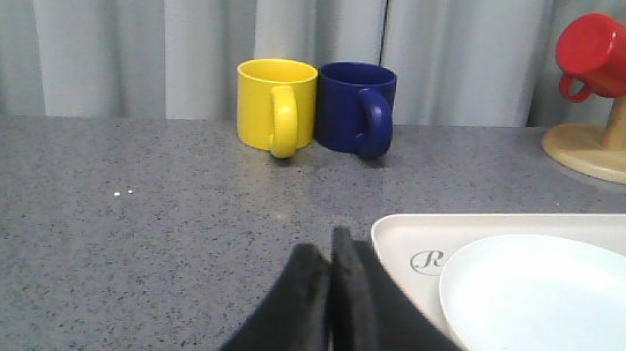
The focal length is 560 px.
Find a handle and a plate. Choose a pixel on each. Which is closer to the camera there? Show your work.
Handle: pixel (372, 142), depth: about 58.1 cm
Plate: pixel (567, 318), depth: about 39.7 cm
Depths: 39.7 < 58.1
Closer to the camera: plate
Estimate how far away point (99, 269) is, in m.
0.41
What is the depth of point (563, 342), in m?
0.37
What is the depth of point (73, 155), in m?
0.58
